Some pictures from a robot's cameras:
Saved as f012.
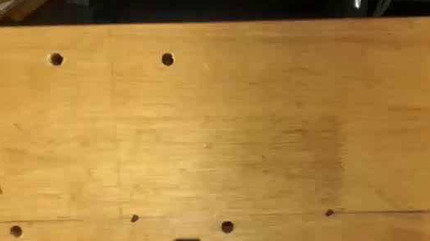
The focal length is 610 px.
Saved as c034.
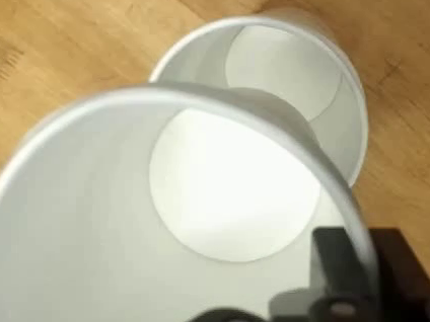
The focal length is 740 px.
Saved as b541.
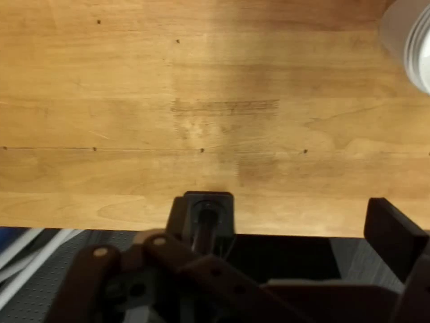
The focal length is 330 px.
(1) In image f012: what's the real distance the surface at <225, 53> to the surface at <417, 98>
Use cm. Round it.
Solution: 14 cm
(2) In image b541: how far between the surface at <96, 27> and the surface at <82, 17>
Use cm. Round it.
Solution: 2 cm
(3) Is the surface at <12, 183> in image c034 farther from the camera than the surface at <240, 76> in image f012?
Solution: no
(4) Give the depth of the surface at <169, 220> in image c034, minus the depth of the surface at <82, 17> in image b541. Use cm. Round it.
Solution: -12 cm
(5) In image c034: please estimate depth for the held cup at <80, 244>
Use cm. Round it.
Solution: 22 cm
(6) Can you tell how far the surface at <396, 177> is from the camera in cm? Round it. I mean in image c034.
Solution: 40 cm
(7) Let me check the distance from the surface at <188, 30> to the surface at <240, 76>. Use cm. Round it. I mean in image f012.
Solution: 5 cm
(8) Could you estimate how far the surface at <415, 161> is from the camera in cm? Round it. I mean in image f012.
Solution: 44 cm
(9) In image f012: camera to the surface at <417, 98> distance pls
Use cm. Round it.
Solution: 44 cm
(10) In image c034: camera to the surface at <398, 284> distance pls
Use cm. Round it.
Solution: 14 cm
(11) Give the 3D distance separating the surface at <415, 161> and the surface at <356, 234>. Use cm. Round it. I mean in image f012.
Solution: 7 cm
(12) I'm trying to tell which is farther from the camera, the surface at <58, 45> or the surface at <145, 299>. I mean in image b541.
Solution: the surface at <58, 45>
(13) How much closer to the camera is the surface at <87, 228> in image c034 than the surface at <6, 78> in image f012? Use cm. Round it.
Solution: 23 cm
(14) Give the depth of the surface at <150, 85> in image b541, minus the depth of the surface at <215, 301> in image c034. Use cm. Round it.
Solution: 17 cm
